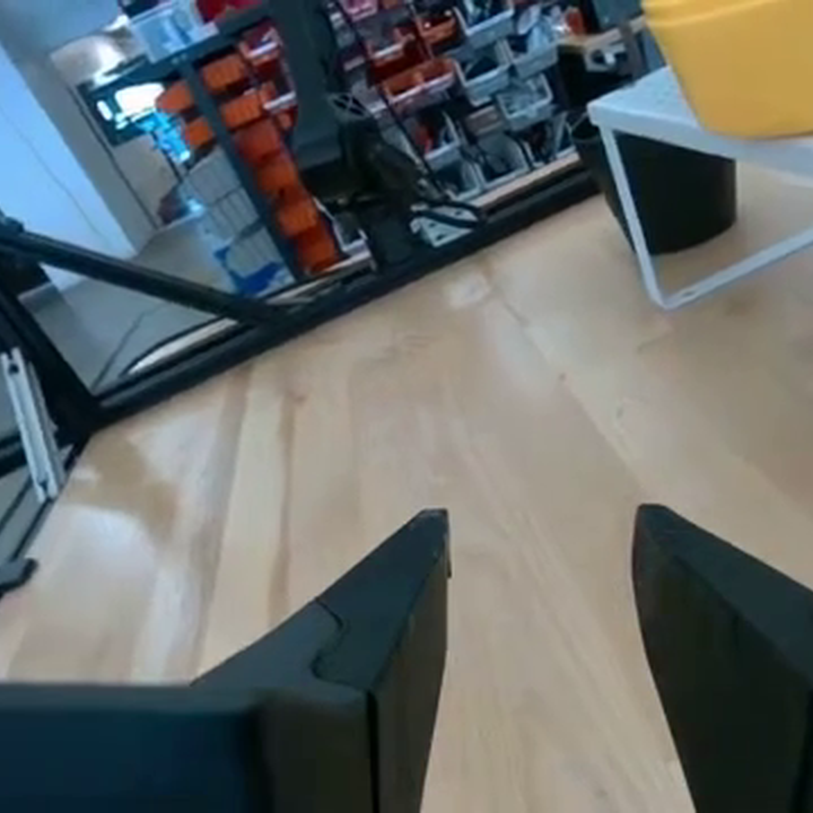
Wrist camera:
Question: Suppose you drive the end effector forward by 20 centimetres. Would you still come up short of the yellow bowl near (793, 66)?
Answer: nope

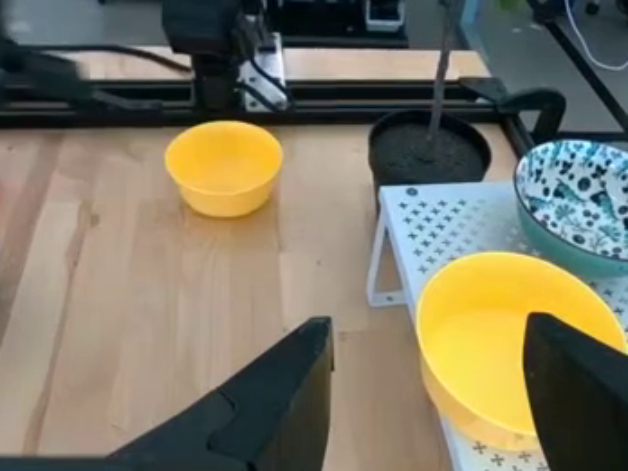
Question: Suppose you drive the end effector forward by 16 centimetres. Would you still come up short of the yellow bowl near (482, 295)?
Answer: yep

